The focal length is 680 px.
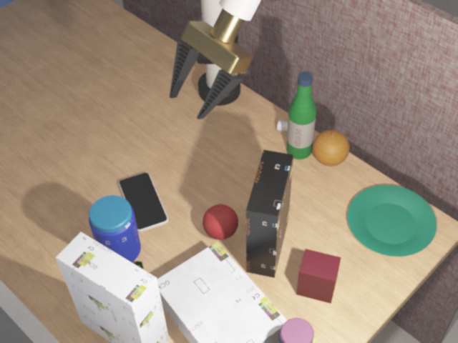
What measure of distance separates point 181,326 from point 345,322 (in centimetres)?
31.3

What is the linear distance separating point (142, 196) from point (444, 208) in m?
0.793

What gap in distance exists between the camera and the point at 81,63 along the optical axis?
179.5cm

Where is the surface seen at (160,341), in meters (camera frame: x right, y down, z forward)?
(-0.125, 0.311, 1.242)

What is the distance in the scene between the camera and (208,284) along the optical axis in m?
1.290

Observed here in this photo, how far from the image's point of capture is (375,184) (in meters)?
1.513

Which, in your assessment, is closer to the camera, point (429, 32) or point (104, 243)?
point (104, 243)

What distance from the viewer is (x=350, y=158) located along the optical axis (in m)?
1.561

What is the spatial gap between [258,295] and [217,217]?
0.635 ft

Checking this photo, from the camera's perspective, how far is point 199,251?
55.52 inches

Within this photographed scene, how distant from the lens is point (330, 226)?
56.80 inches

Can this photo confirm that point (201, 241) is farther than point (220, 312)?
Yes

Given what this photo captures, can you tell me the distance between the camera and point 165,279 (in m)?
1.299

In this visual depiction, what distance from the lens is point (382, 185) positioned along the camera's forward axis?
4.880 feet

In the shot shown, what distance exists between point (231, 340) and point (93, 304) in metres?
0.254

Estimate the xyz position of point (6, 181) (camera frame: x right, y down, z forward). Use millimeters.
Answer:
(-506, 24, 1542)

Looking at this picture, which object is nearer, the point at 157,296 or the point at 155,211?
the point at 157,296
